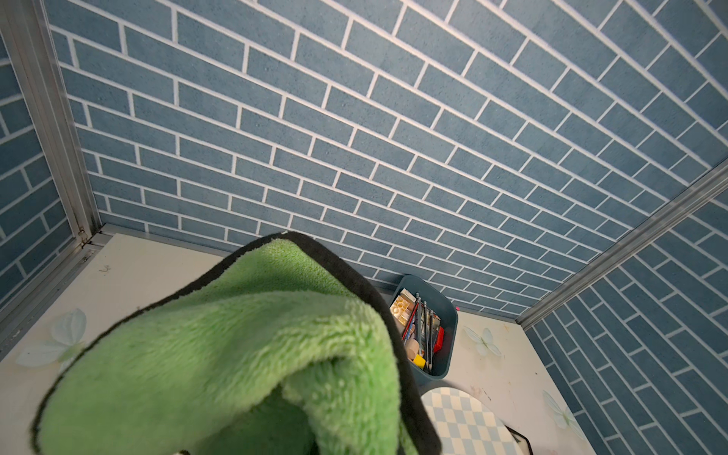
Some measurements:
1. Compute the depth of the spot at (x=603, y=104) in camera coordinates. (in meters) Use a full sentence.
The distance between the lens and the spot at (x=603, y=104) is 0.441 m.
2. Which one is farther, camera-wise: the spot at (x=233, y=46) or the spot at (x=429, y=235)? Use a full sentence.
Comparing the spot at (x=429, y=235) and the spot at (x=233, y=46), the more distant object is the spot at (x=429, y=235).
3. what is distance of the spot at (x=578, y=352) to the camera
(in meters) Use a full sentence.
The depth of the spot at (x=578, y=352) is 0.704 m.
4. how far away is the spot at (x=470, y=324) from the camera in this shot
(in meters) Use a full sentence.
The estimated depth of the spot at (x=470, y=324) from the camera is 0.757 m.
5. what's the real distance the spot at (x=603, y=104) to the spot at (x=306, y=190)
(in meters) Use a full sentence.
The vector from the spot at (x=603, y=104) to the spot at (x=306, y=190) has a length of 0.547 m.
